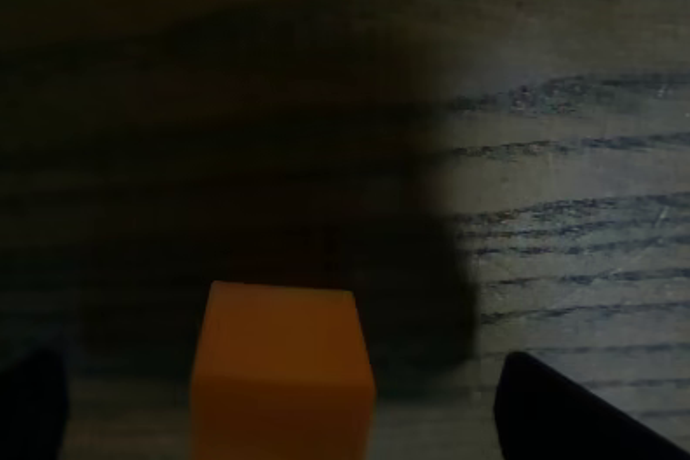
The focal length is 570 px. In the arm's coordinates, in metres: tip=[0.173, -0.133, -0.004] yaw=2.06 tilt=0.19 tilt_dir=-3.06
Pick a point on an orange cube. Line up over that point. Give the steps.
Orange cube: pixel (281, 375)
Going straight down, the gripper lands at: (274, 386)
Error right in the image ≈ 0.001 m
Error up in the image ≈ 0.015 m
Image right, in the arm's axes = (cos(yaw), sin(yaw)) = (cos(2.06), sin(2.06)) = (-0.470, 0.883)
Image up, in the arm's axes = (-sin(yaw), cos(yaw)) = (-0.883, -0.470)
Move = error right · image right + error up · image up = 0.001 · (-0.470, 0.883) + 0.015 · (-0.883, -0.470) = (-0.014, -0.006) m
Target = tip + move = (0.173, -0.133) + (-0.014, -0.006) = (0.159, -0.139) m
Length of the move = √((-0.014)² + (-0.006)²) = 0.015 m
Lined up to begin with (within 0.02 m)? 0.015 < 0.02, so yes
